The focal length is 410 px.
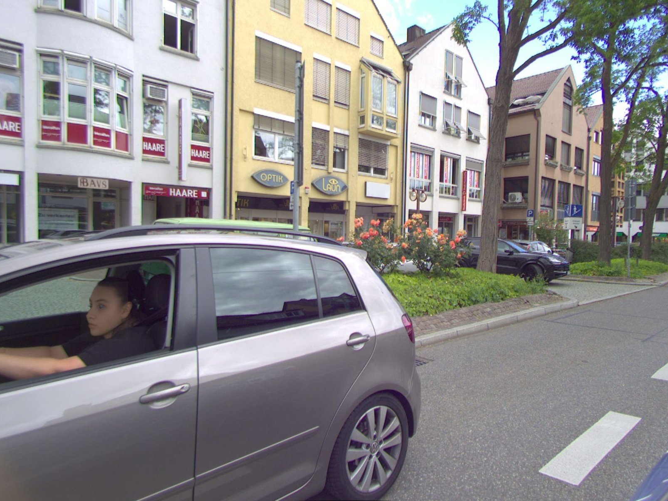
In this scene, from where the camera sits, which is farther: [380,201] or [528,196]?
[528,196]

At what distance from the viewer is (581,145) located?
122 feet

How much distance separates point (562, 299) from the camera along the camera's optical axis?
972 centimetres

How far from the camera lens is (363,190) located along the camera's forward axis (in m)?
23.3

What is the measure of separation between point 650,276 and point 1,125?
23833 mm

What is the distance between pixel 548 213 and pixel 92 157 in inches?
1082

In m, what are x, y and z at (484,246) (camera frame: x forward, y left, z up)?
(11.44, -4.20, 0.11)

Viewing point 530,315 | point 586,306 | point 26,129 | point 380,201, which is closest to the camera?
point 530,315

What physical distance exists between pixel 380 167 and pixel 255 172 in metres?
8.72

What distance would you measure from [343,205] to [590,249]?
1459 centimetres

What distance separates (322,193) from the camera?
21.4 meters

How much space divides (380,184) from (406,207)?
2707 millimetres

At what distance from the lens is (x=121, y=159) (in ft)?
49.6

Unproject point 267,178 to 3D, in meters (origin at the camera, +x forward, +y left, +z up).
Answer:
(19.12, 3.02, 3.18)

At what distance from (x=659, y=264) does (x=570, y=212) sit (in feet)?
21.2

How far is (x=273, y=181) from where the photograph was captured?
19.3 m

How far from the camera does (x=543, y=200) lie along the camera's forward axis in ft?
107

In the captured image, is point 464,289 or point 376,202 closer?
point 464,289

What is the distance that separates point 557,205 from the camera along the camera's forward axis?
3411 cm

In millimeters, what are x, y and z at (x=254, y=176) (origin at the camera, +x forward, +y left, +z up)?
(18797, 3552, 3210)

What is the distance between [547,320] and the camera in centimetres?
792

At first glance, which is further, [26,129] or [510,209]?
[510,209]

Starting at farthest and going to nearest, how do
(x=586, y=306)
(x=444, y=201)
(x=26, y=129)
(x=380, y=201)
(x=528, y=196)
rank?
(x=528, y=196) → (x=444, y=201) → (x=380, y=201) → (x=26, y=129) → (x=586, y=306)
